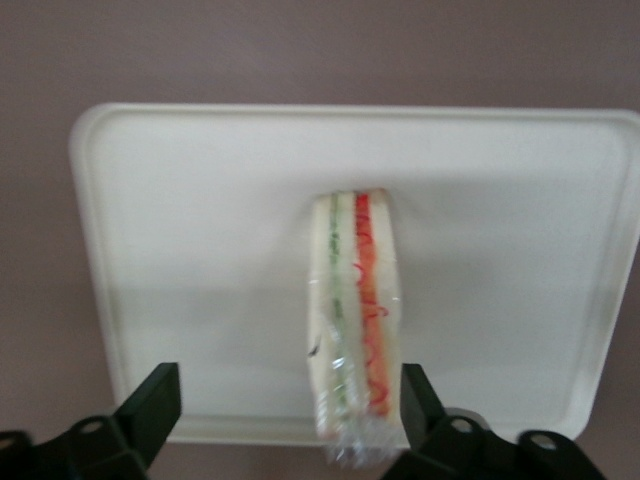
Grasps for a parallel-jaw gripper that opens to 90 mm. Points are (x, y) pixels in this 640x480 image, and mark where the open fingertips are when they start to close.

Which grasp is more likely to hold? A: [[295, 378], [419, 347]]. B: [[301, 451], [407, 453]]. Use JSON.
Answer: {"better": "A", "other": "slips"}

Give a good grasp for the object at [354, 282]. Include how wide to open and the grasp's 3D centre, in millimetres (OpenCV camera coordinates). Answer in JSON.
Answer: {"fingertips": [[292, 352], [412, 349]], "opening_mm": 74, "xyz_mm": [18, 66, 239]}

